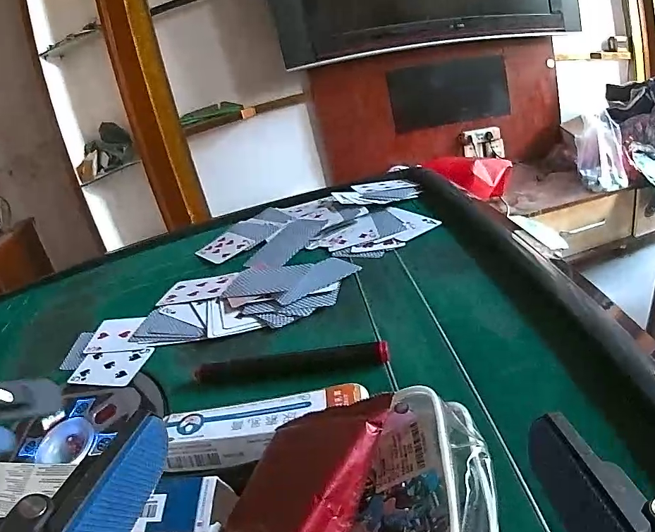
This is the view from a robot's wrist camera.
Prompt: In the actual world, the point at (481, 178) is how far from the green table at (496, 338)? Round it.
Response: 1.2 m

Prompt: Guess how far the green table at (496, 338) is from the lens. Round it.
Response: 0.3 m

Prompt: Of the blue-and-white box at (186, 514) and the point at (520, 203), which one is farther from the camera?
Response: the point at (520, 203)

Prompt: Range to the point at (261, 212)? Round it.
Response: 0.6 m

